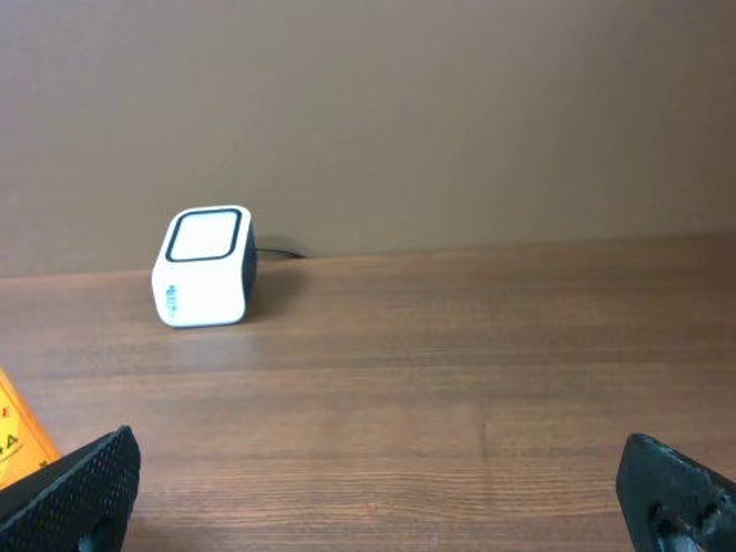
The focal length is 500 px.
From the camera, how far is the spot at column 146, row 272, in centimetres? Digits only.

64.9

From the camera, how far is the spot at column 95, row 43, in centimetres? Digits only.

53.9

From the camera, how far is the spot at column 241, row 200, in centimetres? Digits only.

61.7

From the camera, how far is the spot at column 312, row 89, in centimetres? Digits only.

55.7

